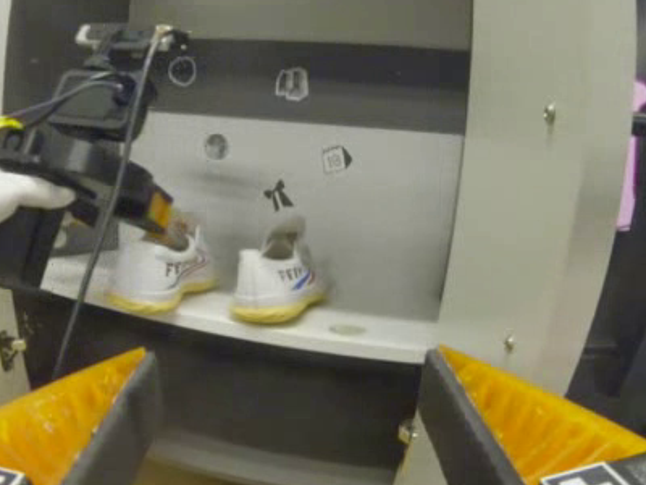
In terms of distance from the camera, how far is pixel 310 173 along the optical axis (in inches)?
27.84

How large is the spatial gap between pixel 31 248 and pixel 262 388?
464 mm

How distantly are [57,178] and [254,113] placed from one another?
437 millimetres

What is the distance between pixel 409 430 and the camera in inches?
18.35

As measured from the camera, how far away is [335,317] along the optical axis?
1.855 ft

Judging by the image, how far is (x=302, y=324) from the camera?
0.53 m

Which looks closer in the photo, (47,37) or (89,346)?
(47,37)

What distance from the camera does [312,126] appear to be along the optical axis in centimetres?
68.8

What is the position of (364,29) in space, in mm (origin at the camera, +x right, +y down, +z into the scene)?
(59, -318, 636)

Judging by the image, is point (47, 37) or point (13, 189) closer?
point (13, 189)

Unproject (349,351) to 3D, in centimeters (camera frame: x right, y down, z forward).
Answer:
(2.5, 11.6, 47.3)

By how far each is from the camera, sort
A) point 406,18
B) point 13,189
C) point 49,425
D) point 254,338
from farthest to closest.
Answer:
point 406,18
point 254,338
point 13,189
point 49,425

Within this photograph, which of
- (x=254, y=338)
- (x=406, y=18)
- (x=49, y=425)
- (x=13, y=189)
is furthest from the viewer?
(x=406, y=18)

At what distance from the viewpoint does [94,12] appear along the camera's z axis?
1.903 ft

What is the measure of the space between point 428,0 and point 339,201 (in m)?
0.33

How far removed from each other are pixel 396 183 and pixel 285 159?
0.16m

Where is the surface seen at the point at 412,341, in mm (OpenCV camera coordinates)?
(84, 108, 477)

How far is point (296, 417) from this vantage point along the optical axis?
0.63 m

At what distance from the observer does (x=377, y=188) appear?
697 millimetres

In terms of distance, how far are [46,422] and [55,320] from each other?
59.2cm

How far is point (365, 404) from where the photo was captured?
66.8 centimetres

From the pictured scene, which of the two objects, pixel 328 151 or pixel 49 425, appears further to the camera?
pixel 328 151

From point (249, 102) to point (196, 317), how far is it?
1.188 ft
